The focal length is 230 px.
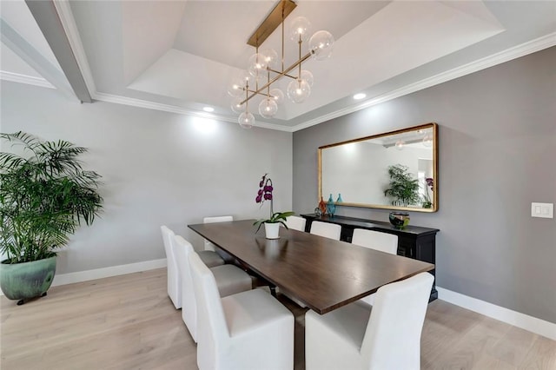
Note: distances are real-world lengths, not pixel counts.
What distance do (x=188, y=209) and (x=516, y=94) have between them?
14.4 ft

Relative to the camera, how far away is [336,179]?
4.09m

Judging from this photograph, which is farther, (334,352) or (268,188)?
(268,188)

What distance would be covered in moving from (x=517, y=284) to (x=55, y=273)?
5.06 metres

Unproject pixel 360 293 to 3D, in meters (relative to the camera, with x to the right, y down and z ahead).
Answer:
(0.41, 0.54, 1.17)

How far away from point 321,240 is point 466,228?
64.4 inches

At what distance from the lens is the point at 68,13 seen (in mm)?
1776

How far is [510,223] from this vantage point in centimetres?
226

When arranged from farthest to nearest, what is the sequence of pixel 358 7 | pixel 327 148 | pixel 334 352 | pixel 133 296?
pixel 327 148
pixel 133 296
pixel 358 7
pixel 334 352

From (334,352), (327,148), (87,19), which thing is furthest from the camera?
(327,148)

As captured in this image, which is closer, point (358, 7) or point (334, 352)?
point (334, 352)

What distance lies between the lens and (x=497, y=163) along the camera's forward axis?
2348 mm

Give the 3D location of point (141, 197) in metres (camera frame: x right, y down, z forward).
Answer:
(-2.10, 0.19, 3.57)

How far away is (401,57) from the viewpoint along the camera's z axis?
254 cm

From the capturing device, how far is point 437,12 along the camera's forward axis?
83.6 inches

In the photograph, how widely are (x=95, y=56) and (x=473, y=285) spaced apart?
461 centimetres

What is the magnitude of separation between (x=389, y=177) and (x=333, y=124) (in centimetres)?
147

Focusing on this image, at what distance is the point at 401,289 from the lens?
1060mm

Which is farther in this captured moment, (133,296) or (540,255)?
(133,296)

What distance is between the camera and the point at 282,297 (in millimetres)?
2672

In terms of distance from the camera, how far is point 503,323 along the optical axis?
7.32ft

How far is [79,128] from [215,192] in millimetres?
2090

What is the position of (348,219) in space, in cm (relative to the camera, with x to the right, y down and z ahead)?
(112, 54, 368)
